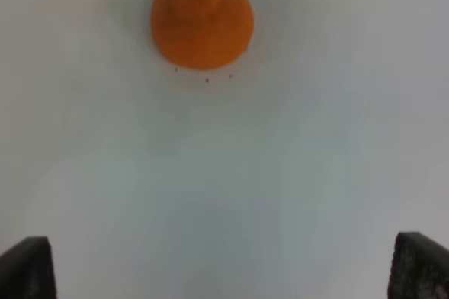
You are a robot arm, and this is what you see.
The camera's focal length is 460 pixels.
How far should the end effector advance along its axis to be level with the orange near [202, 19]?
Approximately 10.6 in.
